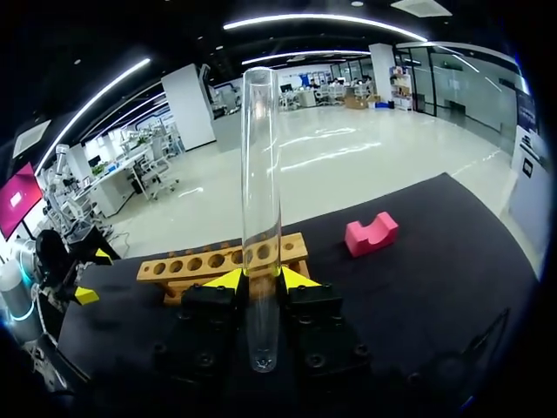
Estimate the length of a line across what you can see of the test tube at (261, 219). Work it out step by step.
Physical span ≈ 1.9 cm
Edge pixels: (243, 220), (280, 219)
Apparent span = √((280 − 243)² + (220 − 219)²) = 37 px
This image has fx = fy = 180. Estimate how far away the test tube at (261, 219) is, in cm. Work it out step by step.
Depth = focal length × physical span ÷ apparent span = 180 × 1.9 ÷ 37 = 9.2 cm
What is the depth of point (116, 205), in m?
2.707
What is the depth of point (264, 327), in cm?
9.1
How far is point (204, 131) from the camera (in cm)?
445.3
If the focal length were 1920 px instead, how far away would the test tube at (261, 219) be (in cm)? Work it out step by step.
Depth = focal length × physical span ÷ apparent span = 1920 × 1.9 ÷ 37 = 98.6 cm
